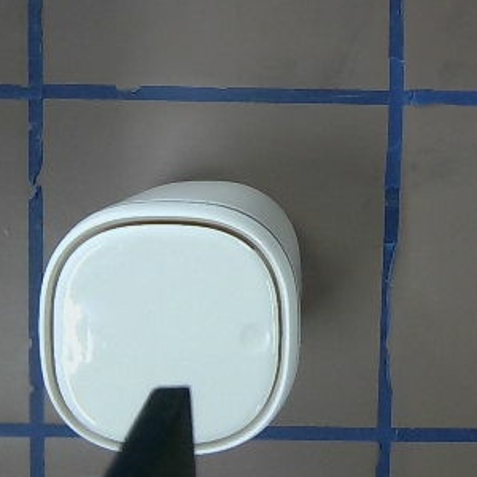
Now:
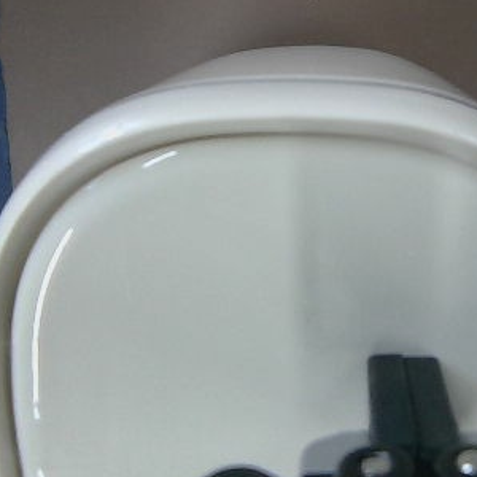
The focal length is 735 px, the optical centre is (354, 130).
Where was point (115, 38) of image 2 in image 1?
[103, 176]
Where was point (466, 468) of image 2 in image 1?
on the gripper
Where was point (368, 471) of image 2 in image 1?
on the gripper
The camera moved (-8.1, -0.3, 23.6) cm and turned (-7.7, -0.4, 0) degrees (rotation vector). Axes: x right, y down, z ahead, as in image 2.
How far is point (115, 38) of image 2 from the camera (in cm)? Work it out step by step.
Same point in image 1: (103, 176)
Lens distortion: small
With the camera's turn undone = (103, 176) rotated by (7.7, 0.4, 0) degrees = (109, 77)
Shift in y = 77 − 38 = 39 px
Pixels from centre = 77 − 130 = -53 px
Depth = (focal length × move down − pixels from centre × move ahead) / shift = (735 × (-0.3) − (-53) × 23.6) / 39 = (-220.5 − (-1250.8)) / 39 = 1030.3 / 39 = 26.4 cm
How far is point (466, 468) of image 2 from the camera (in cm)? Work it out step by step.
Same point in image 1: it moves with the camera, so can't triangulate
Depth by eye ≈ 11.1 cm
